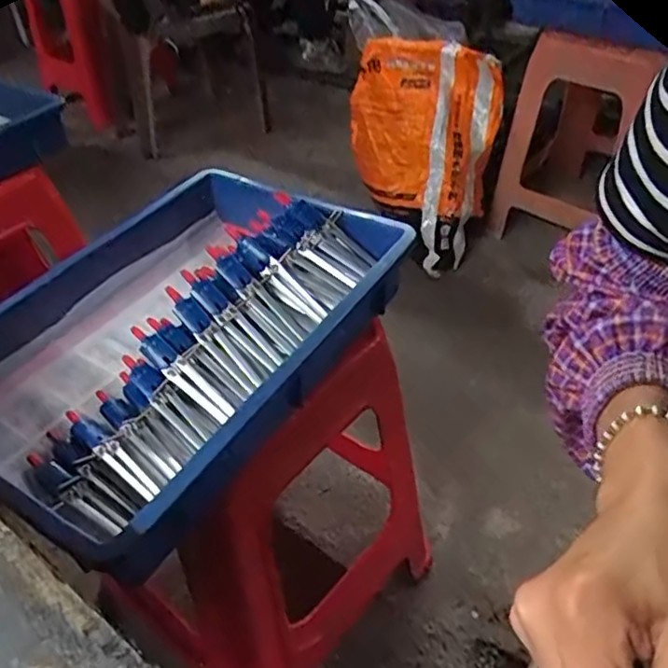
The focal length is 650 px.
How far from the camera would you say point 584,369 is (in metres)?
0.368

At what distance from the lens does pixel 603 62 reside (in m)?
1.219

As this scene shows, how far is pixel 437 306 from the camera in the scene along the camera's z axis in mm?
1427

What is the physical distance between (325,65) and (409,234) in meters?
1.865

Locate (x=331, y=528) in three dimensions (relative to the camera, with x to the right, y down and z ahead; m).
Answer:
(-0.004, 0.306, 1.022)

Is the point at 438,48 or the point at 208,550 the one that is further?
the point at 438,48

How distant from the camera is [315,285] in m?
0.680

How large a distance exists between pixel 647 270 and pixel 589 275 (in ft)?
0.113

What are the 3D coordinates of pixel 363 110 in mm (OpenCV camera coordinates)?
(65, -492, 1430)

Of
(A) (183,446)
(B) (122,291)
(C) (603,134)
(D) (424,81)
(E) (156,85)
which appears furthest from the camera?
(E) (156,85)

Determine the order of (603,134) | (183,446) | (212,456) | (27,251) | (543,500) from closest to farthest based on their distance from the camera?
(212,456) < (183,446) < (543,500) < (27,251) < (603,134)

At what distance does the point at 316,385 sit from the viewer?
59.8 cm

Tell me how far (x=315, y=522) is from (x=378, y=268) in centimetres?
53.5

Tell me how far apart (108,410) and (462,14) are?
82.54 inches

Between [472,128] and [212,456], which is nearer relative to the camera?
[212,456]

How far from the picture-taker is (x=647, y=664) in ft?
0.728

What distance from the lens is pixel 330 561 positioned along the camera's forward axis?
1012 mm

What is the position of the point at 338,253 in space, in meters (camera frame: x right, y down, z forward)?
(0.005, -0.088, 0.707)

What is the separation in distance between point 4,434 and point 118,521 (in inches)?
5.87

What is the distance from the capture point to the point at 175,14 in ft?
5.980

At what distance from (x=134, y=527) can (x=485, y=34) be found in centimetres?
225.0

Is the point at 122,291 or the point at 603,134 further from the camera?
the point at 603,134

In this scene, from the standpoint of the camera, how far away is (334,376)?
62.1 centimetres
